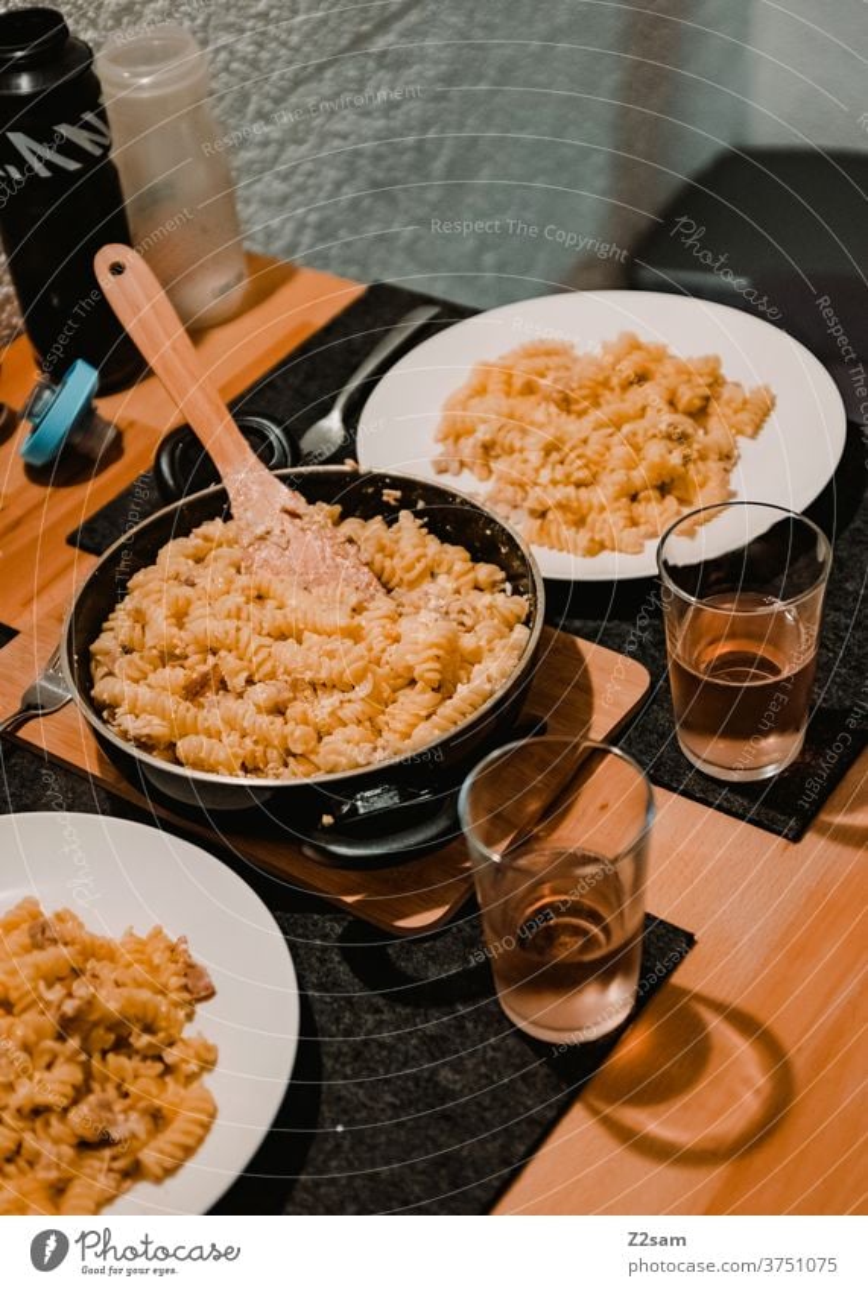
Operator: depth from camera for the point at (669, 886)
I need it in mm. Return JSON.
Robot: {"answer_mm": 994}
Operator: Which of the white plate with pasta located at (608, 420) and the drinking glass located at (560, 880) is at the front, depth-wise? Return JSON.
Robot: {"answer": "drinking glass"}
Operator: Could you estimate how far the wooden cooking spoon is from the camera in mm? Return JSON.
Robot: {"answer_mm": 1144}
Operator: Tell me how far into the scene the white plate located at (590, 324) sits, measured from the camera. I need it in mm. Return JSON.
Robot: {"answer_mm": 1282}
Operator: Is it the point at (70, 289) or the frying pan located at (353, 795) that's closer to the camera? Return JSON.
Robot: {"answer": "frying pan located at (353, 795)"}
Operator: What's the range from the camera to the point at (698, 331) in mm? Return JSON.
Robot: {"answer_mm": 1265}
